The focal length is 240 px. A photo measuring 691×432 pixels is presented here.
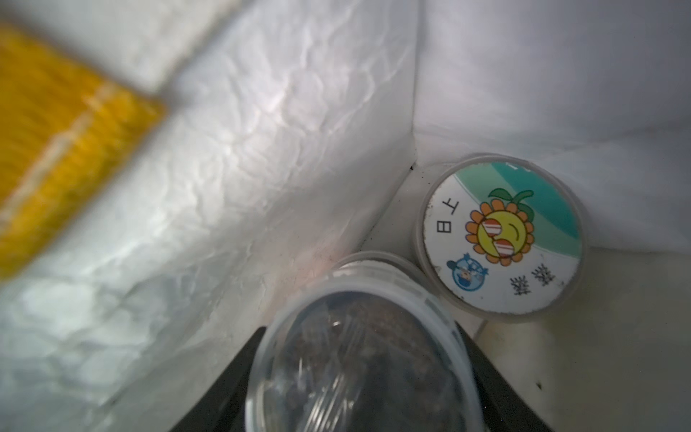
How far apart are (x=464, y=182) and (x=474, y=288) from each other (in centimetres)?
5.0

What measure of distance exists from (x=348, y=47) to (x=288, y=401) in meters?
0.087

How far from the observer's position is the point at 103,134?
1.49 inches

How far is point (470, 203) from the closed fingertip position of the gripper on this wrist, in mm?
85

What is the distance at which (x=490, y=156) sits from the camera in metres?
0.123

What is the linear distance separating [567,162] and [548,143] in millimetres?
14

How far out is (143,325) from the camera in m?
0.061

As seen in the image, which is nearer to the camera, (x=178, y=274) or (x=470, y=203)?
(x=178, y=274)

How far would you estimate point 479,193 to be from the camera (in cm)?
12.3

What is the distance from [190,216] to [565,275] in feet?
0.488

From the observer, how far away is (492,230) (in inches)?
4.73

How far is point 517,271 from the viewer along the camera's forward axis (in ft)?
0.378

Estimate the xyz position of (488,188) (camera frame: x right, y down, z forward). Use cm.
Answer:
(7.3, -0.9, 12.2)

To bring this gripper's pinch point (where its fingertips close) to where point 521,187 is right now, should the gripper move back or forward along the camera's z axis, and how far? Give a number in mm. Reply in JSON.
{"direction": "forward", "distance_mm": 24}

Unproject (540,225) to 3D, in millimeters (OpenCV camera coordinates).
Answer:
(93, 8, 115)

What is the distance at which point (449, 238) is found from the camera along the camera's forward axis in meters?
0.125

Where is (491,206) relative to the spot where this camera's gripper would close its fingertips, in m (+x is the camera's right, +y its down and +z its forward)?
(0.068, -0.052, 0.027)

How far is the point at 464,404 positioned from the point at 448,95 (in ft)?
0.315

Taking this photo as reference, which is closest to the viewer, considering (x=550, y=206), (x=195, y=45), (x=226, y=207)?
(x=195, y=45)

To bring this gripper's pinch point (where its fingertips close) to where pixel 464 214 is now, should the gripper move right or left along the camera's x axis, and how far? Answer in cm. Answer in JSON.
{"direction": "right", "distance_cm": 5.6}

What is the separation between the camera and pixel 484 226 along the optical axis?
121mm

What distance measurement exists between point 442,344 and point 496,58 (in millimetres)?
79

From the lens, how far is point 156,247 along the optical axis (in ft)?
0.166

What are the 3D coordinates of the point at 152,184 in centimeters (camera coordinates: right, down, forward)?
(-3.6, -0.4, 4.5)

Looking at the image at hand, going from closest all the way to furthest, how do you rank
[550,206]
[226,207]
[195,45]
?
1. [195,45]
2. [226,207]
3. [550,206]

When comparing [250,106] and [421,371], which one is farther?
[421,371]
